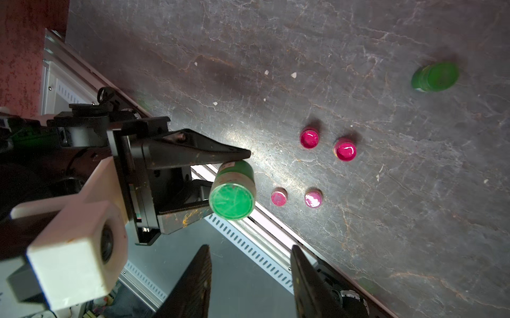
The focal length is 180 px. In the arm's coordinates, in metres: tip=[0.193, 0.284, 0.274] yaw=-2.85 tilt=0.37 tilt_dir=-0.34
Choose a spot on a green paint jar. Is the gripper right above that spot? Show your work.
Green paint jar: pixel (232, 194)
Spot straight below the gripper: (294, 149)
Offset right in the image ≈ -0.023 m
Offset up in the image ≈ 0.017 m (measured in the arm's xy plane; from this camera angle, the point appears below the landing spot)
Image right, in the arm's axes = (cos(yaw), sin(yaw)) = (cos(-2.85), sin(-2.85)) = (-0.958, -0.287)
Image up, in the arm's axes = (-sin(yaw), cos(yaw)) = (0.287, -0.958)
Move = offset right × image right + offset up × image up = -0.023 × (-0.958, -0.287) + 0.017 × (0.287, -0.958) = (0.027, -0.010) m
New position = tip + move = (0.193, 0.284) + (0.027, -0.010) = (0.220, 0.274) m
Distance to move = √(0.027² + (-0.010)²) = 0.029 m
Lined up (within 0.02 m)? 0.029 ≥ 0.02, so no
